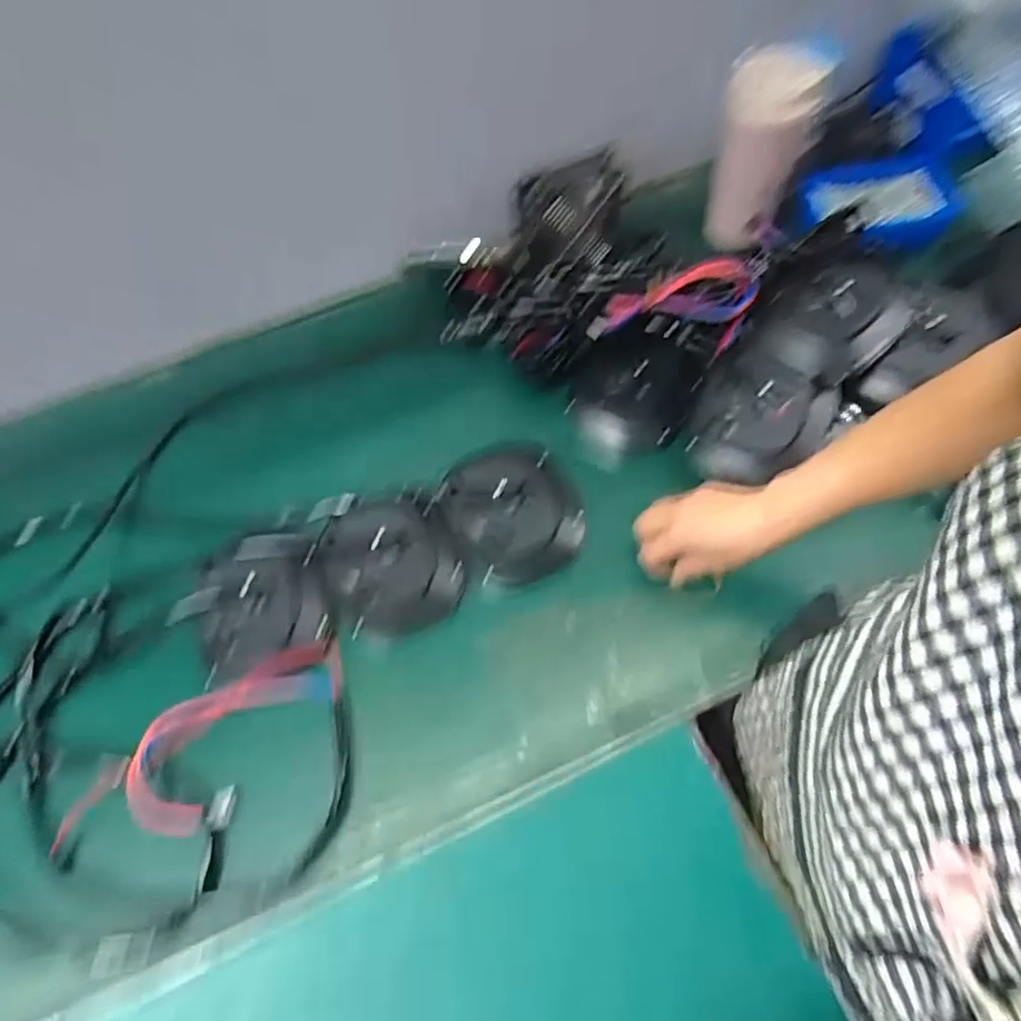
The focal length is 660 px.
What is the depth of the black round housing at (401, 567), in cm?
59.7
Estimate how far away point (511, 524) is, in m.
0.609
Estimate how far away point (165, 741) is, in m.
0.516
